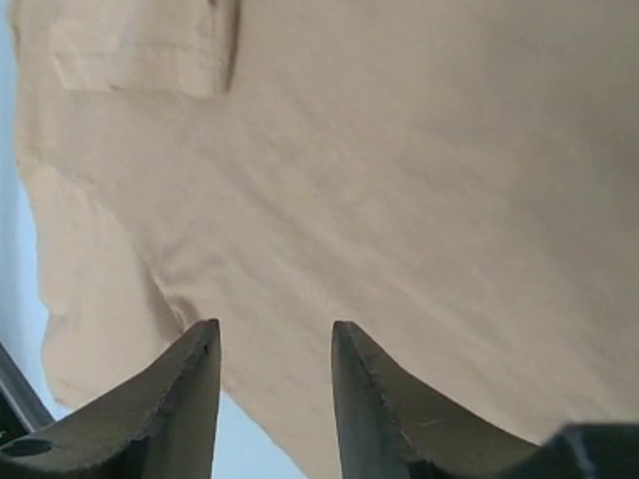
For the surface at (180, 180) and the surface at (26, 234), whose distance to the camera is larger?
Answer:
surface at (26, 234)
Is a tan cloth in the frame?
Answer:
Yes.
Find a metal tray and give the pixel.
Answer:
No metal tray in view.
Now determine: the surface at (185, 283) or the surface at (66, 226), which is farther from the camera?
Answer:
surface at (66, 226)
